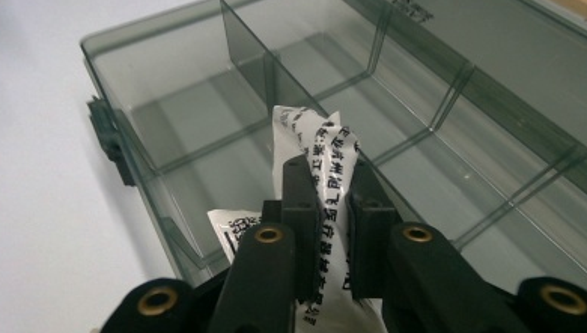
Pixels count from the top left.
[INFO] the surface at (12, 303)/the surface at (330, 30) farther from lens: the surface at (330, 30)
[INFO] the surface at (139, 112) range from camera: 0.169m
[INFO] the surface at (527, 61) depth value: 0.189m
[INFO] viewer distance to the surface at (286, 38): 0.192m
[INFO] the surface at (50, 112) distance from viewpoint: 0.170m
